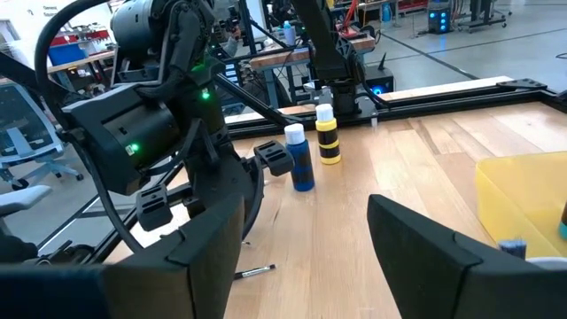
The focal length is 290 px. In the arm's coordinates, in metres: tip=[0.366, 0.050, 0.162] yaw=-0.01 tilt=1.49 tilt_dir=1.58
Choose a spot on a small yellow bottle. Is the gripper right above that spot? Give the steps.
Small yellow bottle: at (325, 123)
Where the gripper would land: below the image
Error right in the image ≈ 0.040 m
Error up in the image ≈ 0.351 m
Image right, in the arm's axes = (cos(yaw), sin(yaw)) = (cos(-0.01), sin(-0.01)) = (1.000, -0.010)
Image up, in the arm's axes = (-sin(yaw), cos(yaw)) = (0.010, 1.000)
Move = error right · image right + error up · image up = 0.040 · (1.000, -0.010) + 0.351 · (0.010, 1.000) = (0.044, 0.351) m
Target = tip + move = (0.366, 0.050) + (0.044, 0.351) = (0.410, 0.401) m
Length of the move = √(0.044² + 0.351²) = 0.354 m
Lined up (within 0.02 m)? 0.354 ≥ 0.02, so no
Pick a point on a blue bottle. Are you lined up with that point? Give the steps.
Blue bottle: at (296, 142)
Where the gripper would land: below the image
Error right in the image ≈ -0.010 m
Error up in the image ≈ 0.285 m
Image right, in the arm's axes = (cos(yaw), sin(yaw)) = (cos(-0.01), sin(-0.01)) = (1.000, -0.010)
Image up, in the arm's axes = (-sin(yaw), cos(yaw)) = (0.010, 1.000)
Move = error right · image right + error up · image up = -0.010 · (1.000, -0.010) + 0.285 · (0.010, 1.000) = (-0.007, 0.285) m
Target = tip + move = (0.366, 0.050) + (-0.007, 0.285) = (0.359, 0.335) m
Length of the move = √((-0.007)² + 0.285²) = 0.285 m
Lined up (within 0.02 m)? 0.285 ≥ 0.02, so no
